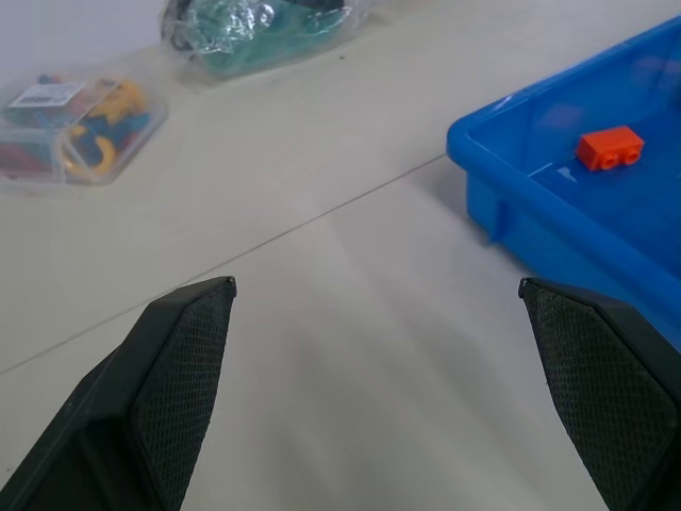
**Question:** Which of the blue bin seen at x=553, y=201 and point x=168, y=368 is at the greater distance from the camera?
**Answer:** Between the blue bin seen at x=553, y=201 and point x=168, y=368, the object deeper in the scene is the blue bin seen at x=553, y=201.

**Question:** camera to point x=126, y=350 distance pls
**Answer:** Point x=126, y=350 lies at roughly 64 mm from the camera.

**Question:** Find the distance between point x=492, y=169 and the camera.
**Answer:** In this image, the depth of point x=492, y=169 is roughly 191 mm.

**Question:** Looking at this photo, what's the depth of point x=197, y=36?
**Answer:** The camera is separated from point x=197, y=36 by 380 mm.

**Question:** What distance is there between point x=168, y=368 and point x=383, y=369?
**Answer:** A string stretched from point x=168, y=368 to point x=383, y=369 would measure 140 mm.

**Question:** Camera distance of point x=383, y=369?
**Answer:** The range from the camera to point x=383, y=369 is 193 mm.

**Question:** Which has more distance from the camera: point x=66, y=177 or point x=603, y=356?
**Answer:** Comparing point x=66, y=177 and point x=603, y=356, the more distant object is point x=66, y=177.

